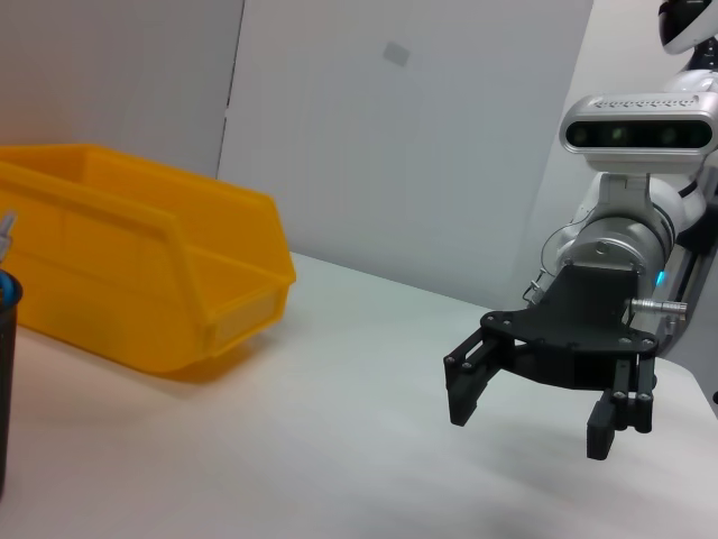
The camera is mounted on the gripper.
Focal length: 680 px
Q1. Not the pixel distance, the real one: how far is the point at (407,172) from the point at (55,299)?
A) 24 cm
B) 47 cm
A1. B) 47 cm

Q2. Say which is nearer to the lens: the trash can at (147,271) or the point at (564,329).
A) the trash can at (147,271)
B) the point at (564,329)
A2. B) the point at (564,329)

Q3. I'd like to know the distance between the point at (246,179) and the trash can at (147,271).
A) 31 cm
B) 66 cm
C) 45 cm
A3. C) 45 cm

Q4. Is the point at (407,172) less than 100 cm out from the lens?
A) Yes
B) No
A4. A) Yes

